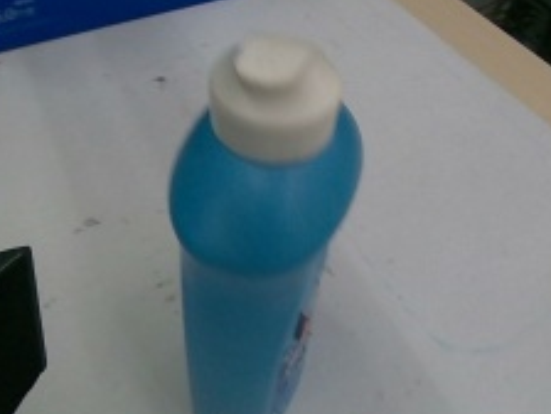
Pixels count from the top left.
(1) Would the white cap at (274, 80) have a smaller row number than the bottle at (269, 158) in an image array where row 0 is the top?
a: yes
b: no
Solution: a: yes
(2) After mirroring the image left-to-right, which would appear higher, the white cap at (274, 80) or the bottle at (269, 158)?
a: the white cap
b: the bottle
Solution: a: the white cap
